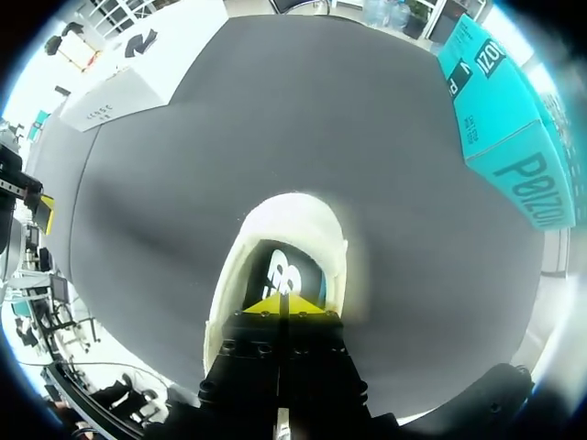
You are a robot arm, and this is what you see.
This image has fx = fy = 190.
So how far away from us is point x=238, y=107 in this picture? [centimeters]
approximately 20 cm
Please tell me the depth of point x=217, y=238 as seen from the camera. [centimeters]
approximately 19 cm
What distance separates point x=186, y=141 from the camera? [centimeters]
approximately 20 cm
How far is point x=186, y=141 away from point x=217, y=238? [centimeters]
approximately 13 cm
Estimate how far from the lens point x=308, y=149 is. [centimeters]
approximately 19 cm
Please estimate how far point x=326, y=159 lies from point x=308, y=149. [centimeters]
approximately 2 cm
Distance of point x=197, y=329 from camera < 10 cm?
no
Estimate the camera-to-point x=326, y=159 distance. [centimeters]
approximately 19 cm
